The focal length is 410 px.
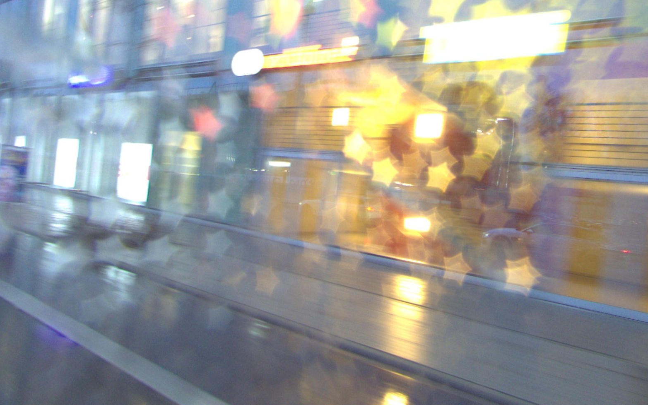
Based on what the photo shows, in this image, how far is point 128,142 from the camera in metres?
8.61

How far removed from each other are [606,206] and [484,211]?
1975mm

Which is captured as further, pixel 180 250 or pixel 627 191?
pixel 180 250

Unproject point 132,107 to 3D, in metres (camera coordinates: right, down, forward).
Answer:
(-4.07, -1.93, 8.60)

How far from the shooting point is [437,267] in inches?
337

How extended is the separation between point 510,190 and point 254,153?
655 cm

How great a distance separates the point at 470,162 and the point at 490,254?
1800mm

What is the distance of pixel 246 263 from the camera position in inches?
317

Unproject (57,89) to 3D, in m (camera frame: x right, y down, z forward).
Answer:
(-11.66, -4.78, 17.73)

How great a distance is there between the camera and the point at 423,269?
872 centimetres

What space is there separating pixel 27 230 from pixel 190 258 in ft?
13.5

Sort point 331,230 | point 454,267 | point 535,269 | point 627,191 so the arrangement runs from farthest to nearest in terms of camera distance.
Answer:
point 331,230, point 454,267, point 535,269, point 627,191

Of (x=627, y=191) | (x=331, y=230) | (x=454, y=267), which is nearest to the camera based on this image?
(x=627, y=191)

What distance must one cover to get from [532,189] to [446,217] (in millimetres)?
21784

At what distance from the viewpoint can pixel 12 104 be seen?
1149cm

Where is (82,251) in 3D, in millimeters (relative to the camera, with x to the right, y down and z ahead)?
(-4499, 870, 7548)

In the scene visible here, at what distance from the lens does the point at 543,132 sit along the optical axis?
298 inches

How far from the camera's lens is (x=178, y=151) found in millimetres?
13395

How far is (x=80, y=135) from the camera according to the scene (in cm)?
1671

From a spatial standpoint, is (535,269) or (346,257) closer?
(535,269)

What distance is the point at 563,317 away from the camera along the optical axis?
23.7 ft

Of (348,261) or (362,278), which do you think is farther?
(348,261)

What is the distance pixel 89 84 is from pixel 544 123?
15848mm
